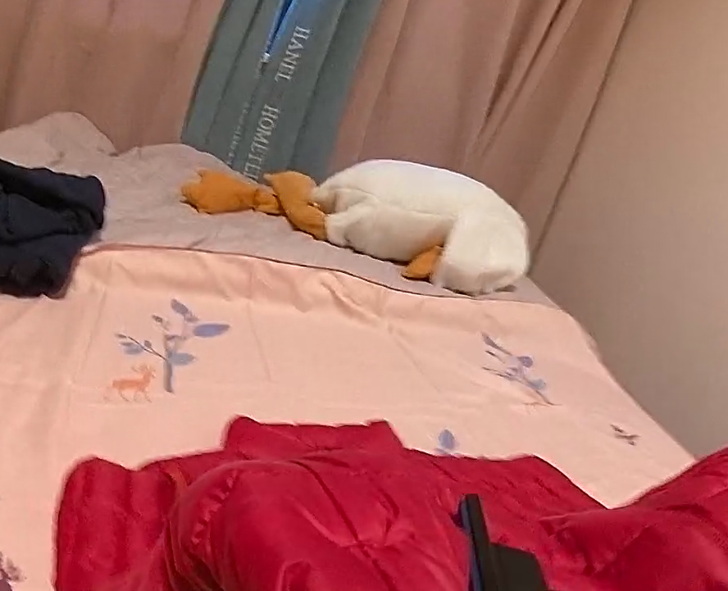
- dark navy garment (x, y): (6, 228)
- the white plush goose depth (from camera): 1.033 m
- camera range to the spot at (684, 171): 1.277 m
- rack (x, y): no rack in view
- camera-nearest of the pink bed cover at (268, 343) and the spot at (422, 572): the spot at (422, 572)
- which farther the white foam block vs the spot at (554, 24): no white foam block visible
